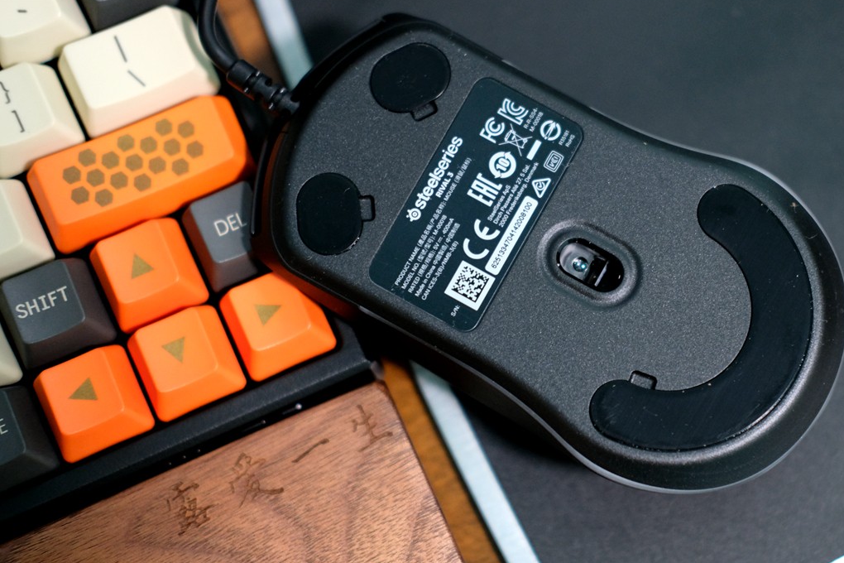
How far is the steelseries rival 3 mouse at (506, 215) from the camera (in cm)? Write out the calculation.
Edge pixels: (276, 138), (830, 390)
True size ≈ 12.1 cm
Size in pixels = sqrt((830 - 276)^2 + (390 - 138)^2) = 609 px
Focal length ≈ 1640 px
Depth = focal length * true size / size in pixels = 1640 * 12.1 / 609 = 32.6 cm
